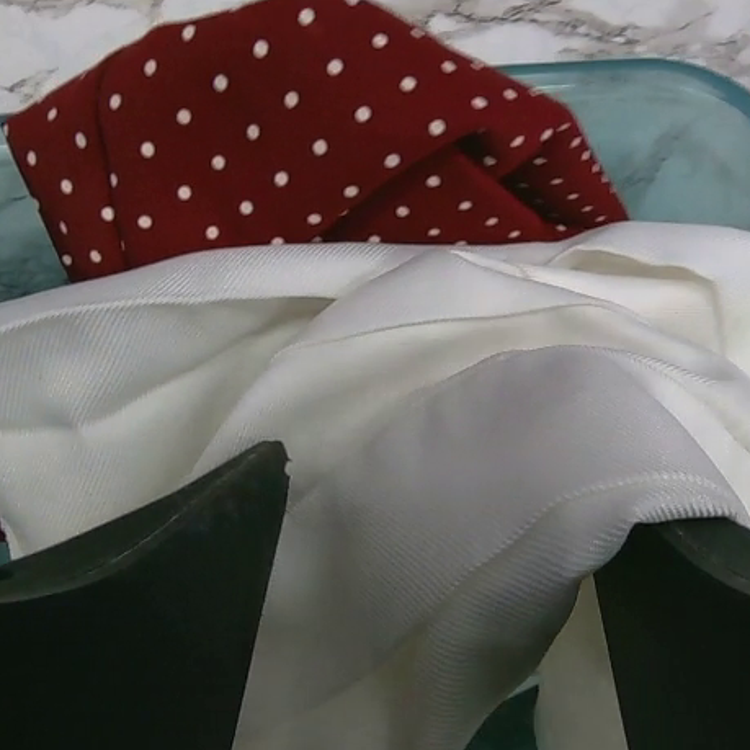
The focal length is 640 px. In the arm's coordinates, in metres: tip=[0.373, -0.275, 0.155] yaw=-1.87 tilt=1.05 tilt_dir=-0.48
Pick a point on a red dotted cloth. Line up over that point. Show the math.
Red dotted cloth: pixel (299, 116)
Going straight down, the gripper lands at: (427, 459)
Gap right in the image ≈ -0.033 m
Gap up in the image ≈ 0.077 m
Image right, in the arm's axes = (cos(yaw), sin(yaw)) = (cos(-1.87), sin(-1.87)) = (-0.295, -0.956)
Image up, in the arm's axes = (-sin(yaw), cos(yaw)) = (0.956, -0.295)
Move = gap right · image right + gap up · image up = -0.033 · (-0.295, -0.956) + 0.077 · (0.956, -0.295) = (0.083, 0.009) m
New position = tip + move = (0.373, -0.275) + (0.083, 0.009) = (0.456, -0.266) m
Distance to move = √(0.083² + 0.009²) = 0.083 m
Lined up to begin with (within 0.02 m)? 0.083 ≥ 0.02, so no
